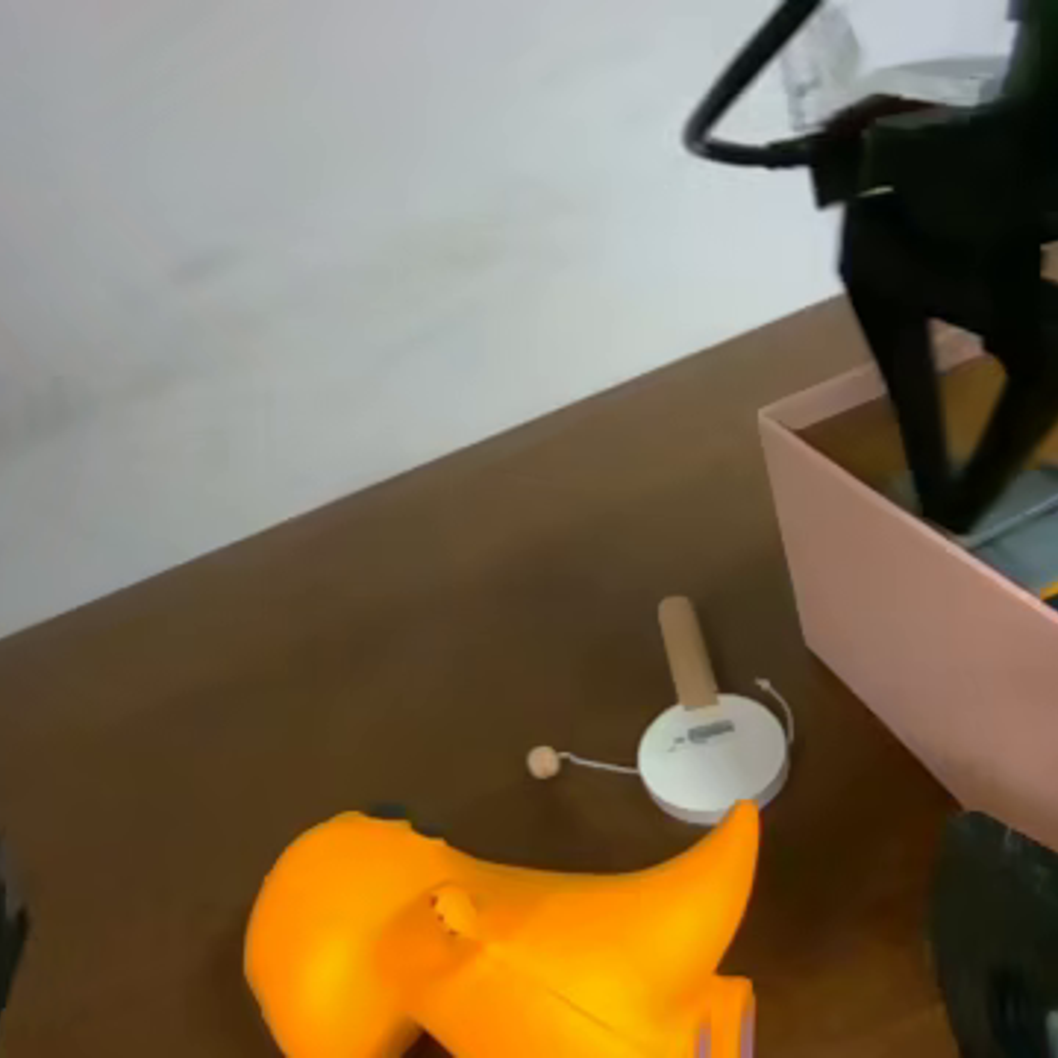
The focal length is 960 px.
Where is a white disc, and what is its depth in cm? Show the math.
Location: (715, 750)
Edges: (646, 782), (787, 732)
Apparent size = sqrt((787 - 646)^2 + (782 - 732)^2) = 150 px
Physical size: about 5.0 cm
Depth = focal length * physical size / apparent size = 960 * 5.0 / 150 = 32.0 cm
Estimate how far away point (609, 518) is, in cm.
49.5
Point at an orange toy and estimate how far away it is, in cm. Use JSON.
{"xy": [545, 965], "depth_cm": 21.6}
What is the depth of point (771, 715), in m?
0.325
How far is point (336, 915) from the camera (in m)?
0.253
